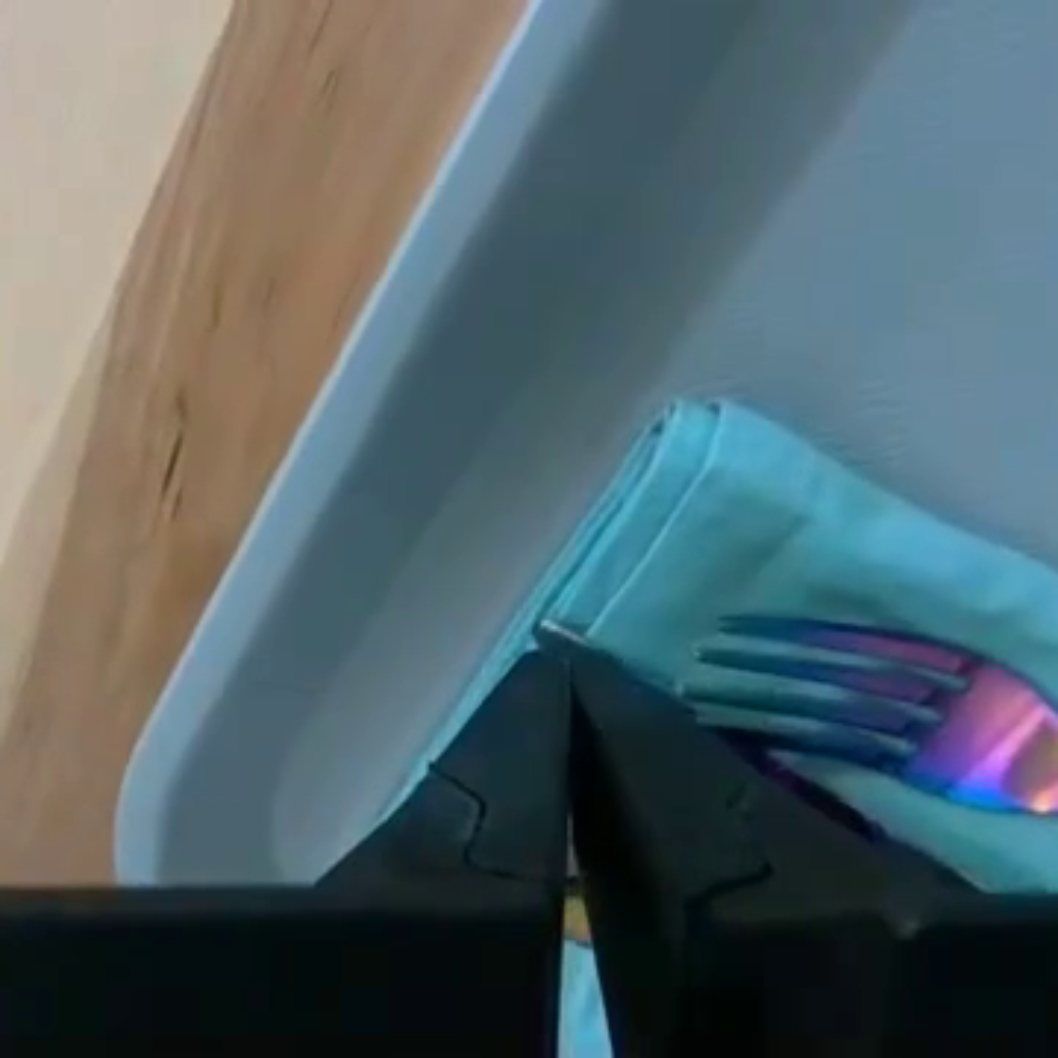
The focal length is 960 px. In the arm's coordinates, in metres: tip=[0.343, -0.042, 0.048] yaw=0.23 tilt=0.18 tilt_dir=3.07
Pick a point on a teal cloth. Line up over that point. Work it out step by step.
Teal cloth: at (733, 524)
Where the gripper would land: (596, 606)
Gap right in the picture ≈ 0.019 m
Gap up in the picture ≈ 0.014 m
Picture right, in the arm's axes = (cos(yaw), sin(yaw)) = (cos(0.23), sin(0.23)) = (0.974, 0.228)
Picture up, in the arm's axes = (-sin(yaw), cos(yaw)) = (-0.228, 0.974)
Move = gap right * picture right + gap up * picture up = 0.019 * (0.974, 0.228) + 0.014 * (-0.228, 0.974) = (0.015, 0.018) m
Goal = tip + move = (0.343, -0.042) + (0.015, 0.018) = (0.358, -0.024) m
Length of the move = sqrt(0.015^2 + 0.018^2) = 0.023 m
Lined up already (within 0.02 m)? 0.023 >= 0.02, so no
